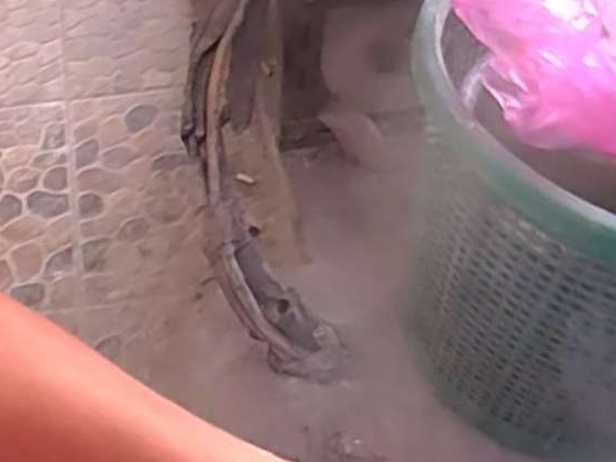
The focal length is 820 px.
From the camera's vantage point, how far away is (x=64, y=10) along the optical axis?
3.710ft

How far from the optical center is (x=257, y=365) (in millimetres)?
728

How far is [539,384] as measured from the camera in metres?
0.616

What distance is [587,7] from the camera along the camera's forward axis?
18.70 inches

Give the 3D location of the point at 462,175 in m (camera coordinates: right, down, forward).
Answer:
(0.093, -0.035, 0.538)

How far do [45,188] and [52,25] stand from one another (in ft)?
1.003

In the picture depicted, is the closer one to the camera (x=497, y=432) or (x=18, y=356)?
(x=18, y=356)

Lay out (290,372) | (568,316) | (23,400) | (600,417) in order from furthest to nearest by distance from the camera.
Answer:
1. (290,372)
2. (600,417)
3. (568,316)
4. (23,400)

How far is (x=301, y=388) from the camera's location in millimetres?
727

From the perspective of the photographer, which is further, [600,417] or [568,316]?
[600,417]

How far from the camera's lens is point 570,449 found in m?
0.672

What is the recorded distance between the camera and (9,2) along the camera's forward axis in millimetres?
1133

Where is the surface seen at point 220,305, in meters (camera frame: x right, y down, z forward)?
(-0.084, 0.069, 0.774)

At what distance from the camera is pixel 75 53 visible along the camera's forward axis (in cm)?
107.2

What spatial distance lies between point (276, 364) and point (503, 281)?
0.726 ft

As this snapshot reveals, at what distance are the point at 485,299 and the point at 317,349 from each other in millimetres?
167

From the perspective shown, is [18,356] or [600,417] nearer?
[18,356]

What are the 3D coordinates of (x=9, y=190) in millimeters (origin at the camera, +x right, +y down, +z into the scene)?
(-345, -46, 910)

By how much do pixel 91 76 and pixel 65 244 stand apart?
0.910 feet

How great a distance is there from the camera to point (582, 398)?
617 millimetres

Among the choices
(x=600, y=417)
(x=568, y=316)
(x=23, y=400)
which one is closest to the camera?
(x=23, y=400)

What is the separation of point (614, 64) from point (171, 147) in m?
0.590

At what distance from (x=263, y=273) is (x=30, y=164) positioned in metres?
0.406
